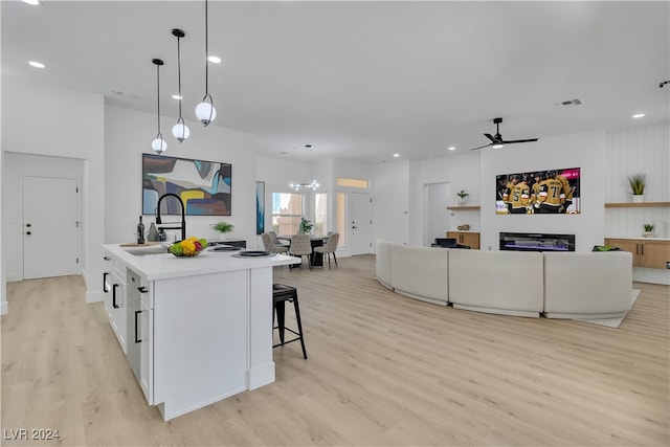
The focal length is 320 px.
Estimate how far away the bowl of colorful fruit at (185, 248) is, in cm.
245.3
